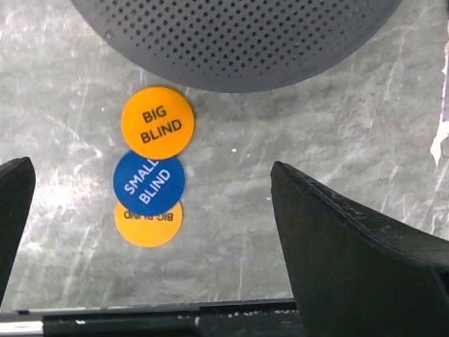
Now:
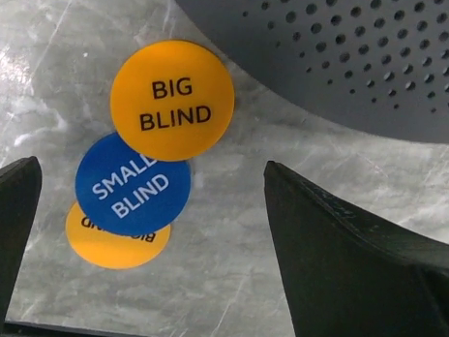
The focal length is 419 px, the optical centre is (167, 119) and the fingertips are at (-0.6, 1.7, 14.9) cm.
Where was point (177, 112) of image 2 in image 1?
[161, 128]
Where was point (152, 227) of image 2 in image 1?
[168, 207]
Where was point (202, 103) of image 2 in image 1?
[174, 118]
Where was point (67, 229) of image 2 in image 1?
[116, 223]
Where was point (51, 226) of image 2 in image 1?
[107, 224]
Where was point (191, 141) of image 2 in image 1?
[174, 143]
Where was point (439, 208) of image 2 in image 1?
[359, 152]
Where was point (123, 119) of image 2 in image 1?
[131, 139]
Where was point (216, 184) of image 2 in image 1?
[201, 170]
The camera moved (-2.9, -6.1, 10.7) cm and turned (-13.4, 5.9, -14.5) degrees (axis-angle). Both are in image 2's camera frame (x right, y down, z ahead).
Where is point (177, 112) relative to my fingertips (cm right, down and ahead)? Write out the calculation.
Match in image 1: (161, 128)
Lens distortion: small
With the camera's turn undone = (161, 128) rotated by (13.4, -5.9, 14.5) degrees = (128, 22)
Disparity in y = 22 - 112 = -90 px
Pixels from centre = 22 - 119 = -97 px
Depth = (focal length * move down - pixels from centre * move ahead) / disparity = (419 * (-6.1) - (-97) * 10.7) / (-90) = (-2555.9 - (-1037.9)) / (-90) = -1518 / (-90) = 16.9 cm
Right of the camera = (x - centre x) * depth / focal length = (177 - 167) * 16.9 / 419 = 0.4 cm
Down from the camera = (y - centre y) * depth / focal length = (112 - 119) * 16.9 / 419 = -0.3 cm
Offset = (right, down, depth) - fingertips = (0.4, -0.3, 16.9) - (-0.6, 1.7, 14.9) = (1.0, -2.0, 2.0) cm
If I closed now, would that point be between the fingertips? no
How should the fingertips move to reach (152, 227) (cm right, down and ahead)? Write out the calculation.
Match in image 1: (168, 207)
Lens distortion: small
With the camera's turn undone = (168, 207) rotated by (13.4, -5.9, 14.5) degrees = (116, 101)
Disparity in y = 101 - 227 = -126 px
Pixels from centre = 101 - 119 = -18 px
Depth = (focal length * move down - pixels from centre * move ahead) / disparity = (419 * (-6.1) - (-18) * 10.7) / (-126) = (-2555.9 - (-192.6)) / (-126) = -2363.3 / (-126) = 18.8 cm
Right of the camera = (x - centre x) * depth / focal length = (152 - 167) * 18.8 / 419 = -0.7 cm
Down from the camera = (y - centre y) * depth / focal length = (227 - 119) * 18.8 / 419 = 4.8 cm
Offset = (right, down, depth) - fingertips = (-0.7, 4.8, 18.8) - (-0.6, 1.7, 14.9) = (-0.1, 3.1, 3.9) cm
If I closed now, would that point be between the fingertips? no
